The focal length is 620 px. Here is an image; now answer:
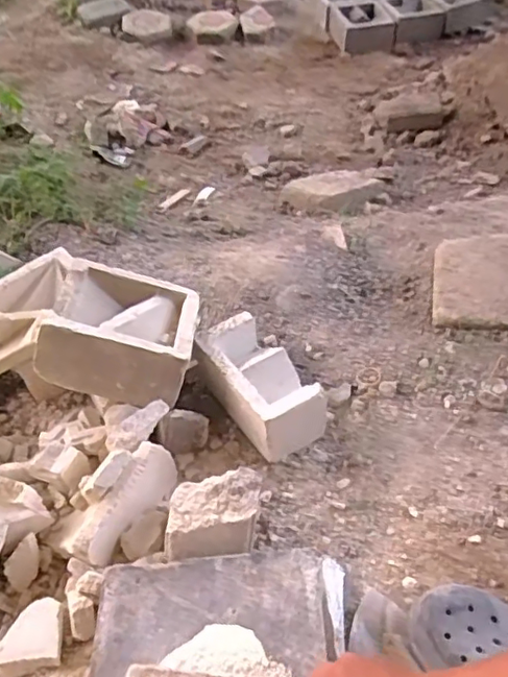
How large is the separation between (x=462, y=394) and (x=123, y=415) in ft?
1.597

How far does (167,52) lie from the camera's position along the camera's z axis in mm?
2391

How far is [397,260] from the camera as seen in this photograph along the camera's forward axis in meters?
1.141

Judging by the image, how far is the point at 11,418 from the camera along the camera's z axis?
983mm

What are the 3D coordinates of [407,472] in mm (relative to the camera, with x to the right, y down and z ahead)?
(207, 181, 825)

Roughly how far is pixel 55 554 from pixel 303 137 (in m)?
1.553

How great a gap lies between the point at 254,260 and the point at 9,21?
1877 millimetres

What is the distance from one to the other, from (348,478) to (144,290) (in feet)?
1.382

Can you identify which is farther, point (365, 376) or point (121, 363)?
point (365, 376)

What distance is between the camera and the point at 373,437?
34.16 inches

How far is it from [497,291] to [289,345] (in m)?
0.335

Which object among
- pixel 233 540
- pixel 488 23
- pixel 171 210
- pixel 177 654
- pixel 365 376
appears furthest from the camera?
pixel 488 23

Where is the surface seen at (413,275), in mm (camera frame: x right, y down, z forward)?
(279, -108, 1091)

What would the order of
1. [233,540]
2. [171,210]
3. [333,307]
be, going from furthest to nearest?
[171,210] → [333,307] → [233,540]

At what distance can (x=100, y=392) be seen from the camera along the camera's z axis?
0.870 metres

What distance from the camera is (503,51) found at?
1.732m

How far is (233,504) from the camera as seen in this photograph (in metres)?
0.719

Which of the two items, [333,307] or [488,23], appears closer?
[333,307]

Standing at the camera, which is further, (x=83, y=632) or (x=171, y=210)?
(x=171, y=210)

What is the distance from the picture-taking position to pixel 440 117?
1.856 meters

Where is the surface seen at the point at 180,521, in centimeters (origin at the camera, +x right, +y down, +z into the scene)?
(-8.6, 21.6, 71.9)

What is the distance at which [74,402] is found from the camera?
999 mm

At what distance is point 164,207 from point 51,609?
3.900 ft
